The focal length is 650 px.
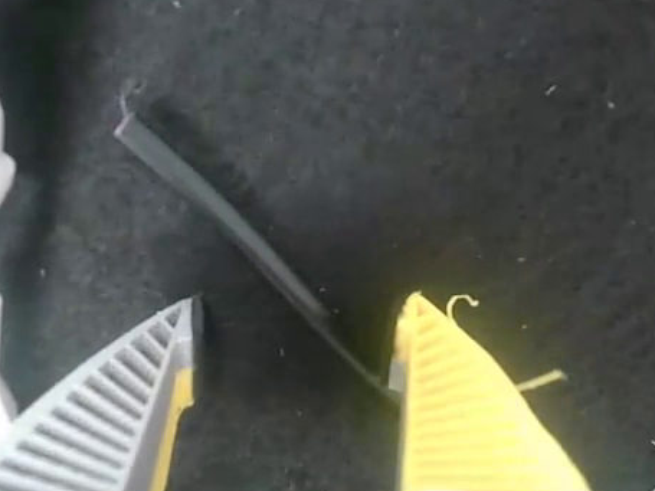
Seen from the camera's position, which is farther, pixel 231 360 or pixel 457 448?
pixel 231 360

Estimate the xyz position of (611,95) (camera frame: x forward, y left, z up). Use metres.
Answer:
(0.113, -0.047, 0.025)

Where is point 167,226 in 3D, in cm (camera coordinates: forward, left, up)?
(11.1, 2.8, 0.3)

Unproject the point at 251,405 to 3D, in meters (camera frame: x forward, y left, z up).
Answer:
(0.126, 0.015, -0.031)

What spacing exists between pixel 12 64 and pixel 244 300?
55mm

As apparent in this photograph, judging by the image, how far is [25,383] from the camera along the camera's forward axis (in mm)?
119

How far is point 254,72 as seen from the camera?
0.103 m

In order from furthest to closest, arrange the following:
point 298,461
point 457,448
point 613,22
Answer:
point 298,461 > point 613,22 > point 457,448

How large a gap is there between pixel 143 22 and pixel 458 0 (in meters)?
0.049

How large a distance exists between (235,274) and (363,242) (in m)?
0.023

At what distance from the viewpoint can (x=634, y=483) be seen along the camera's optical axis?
0.145 metres

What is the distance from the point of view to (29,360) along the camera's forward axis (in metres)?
0.117

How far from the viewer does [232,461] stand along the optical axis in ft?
0.425

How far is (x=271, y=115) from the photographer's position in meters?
0.106

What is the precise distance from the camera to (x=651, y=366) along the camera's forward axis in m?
0.135

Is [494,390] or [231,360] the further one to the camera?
[231,360]

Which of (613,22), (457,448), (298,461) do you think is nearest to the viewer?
(457,448)

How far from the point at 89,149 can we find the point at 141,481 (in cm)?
5.2

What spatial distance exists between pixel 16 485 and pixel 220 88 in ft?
0.210

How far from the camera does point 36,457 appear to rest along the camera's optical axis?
0.273ft

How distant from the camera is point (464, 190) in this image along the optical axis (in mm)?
116
